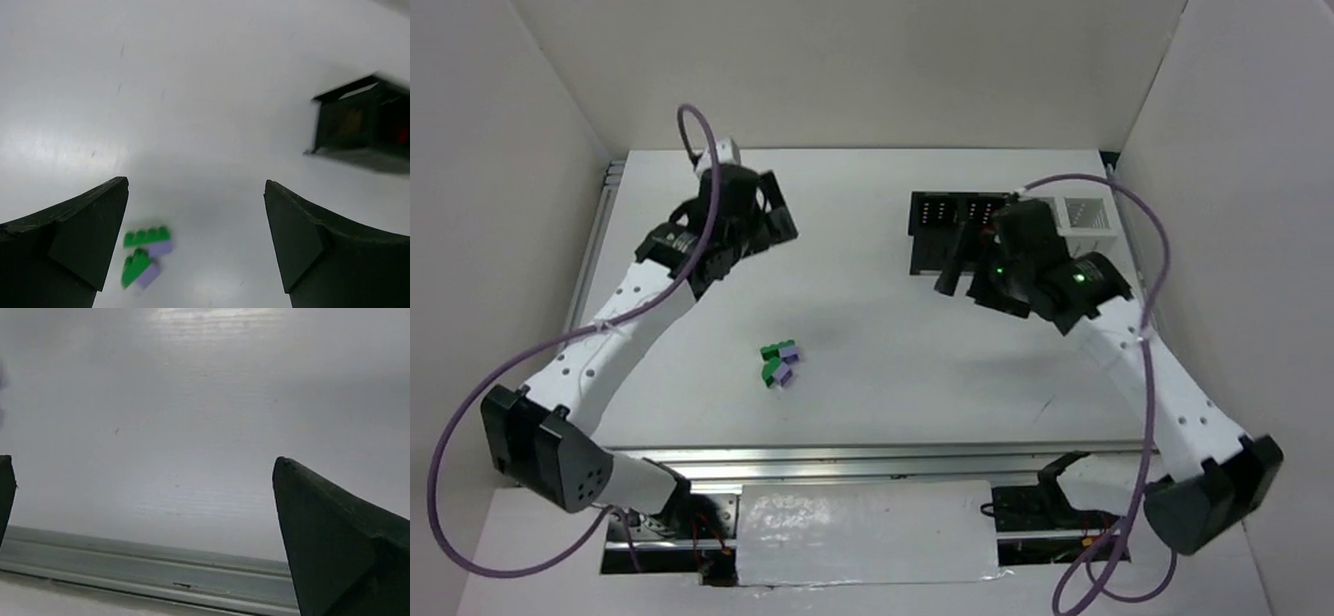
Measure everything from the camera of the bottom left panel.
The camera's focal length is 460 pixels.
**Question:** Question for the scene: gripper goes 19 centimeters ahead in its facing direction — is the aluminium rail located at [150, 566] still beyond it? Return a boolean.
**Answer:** false

